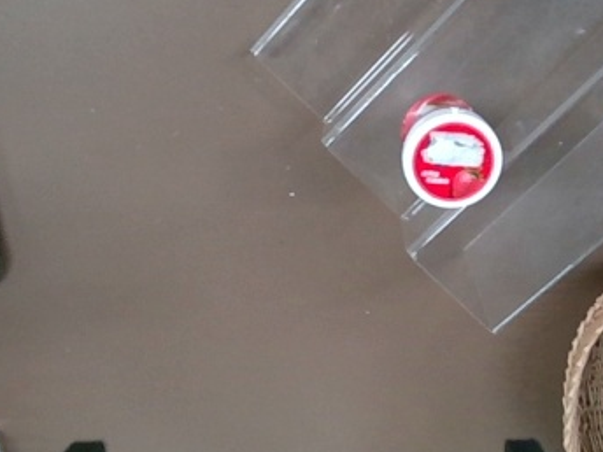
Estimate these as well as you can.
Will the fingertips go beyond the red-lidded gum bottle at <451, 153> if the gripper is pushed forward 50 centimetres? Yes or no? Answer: Yes.
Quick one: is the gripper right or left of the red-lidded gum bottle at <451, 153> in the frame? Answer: Left.
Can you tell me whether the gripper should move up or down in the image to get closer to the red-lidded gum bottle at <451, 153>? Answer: Up.
